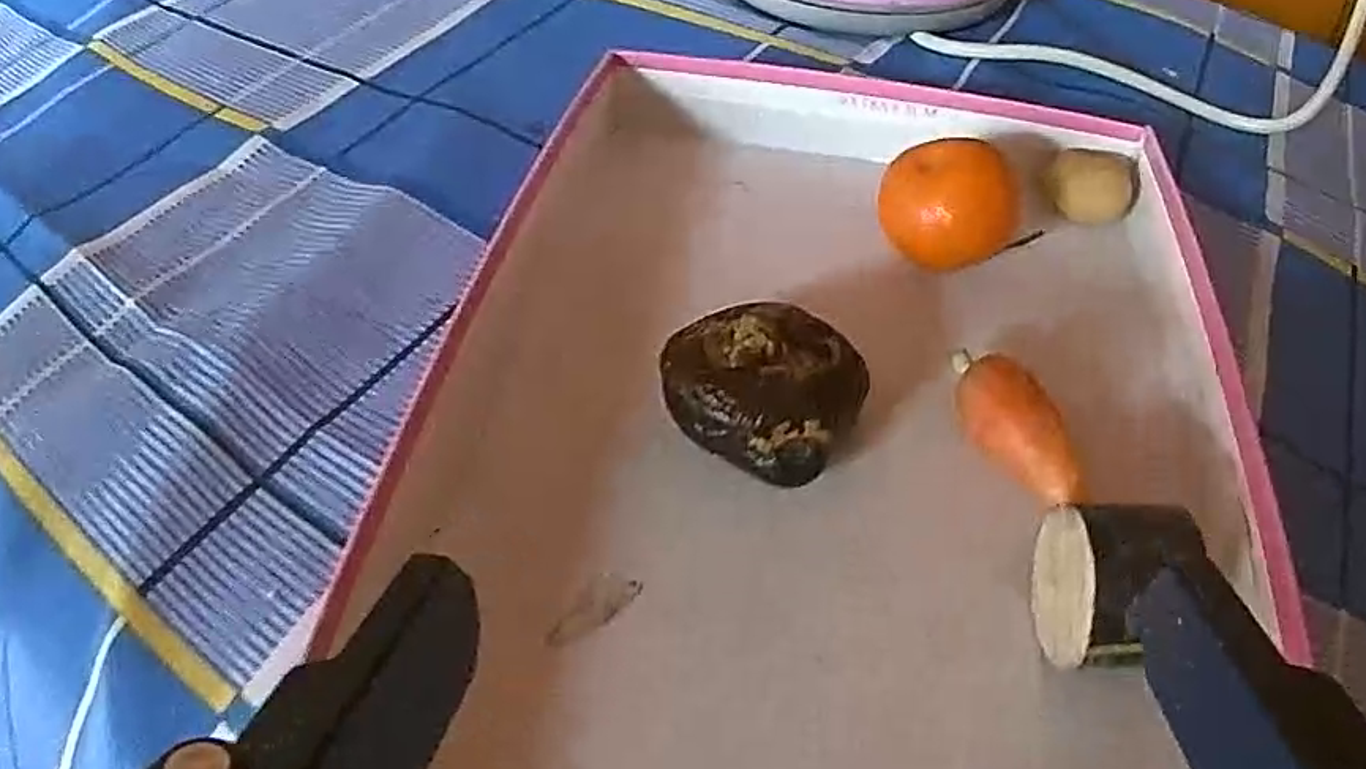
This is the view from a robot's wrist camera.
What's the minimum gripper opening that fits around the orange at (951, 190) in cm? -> 4.1 cm
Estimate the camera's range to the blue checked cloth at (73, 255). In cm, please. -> 25.8 cm
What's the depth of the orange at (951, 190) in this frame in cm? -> 27.0 cm
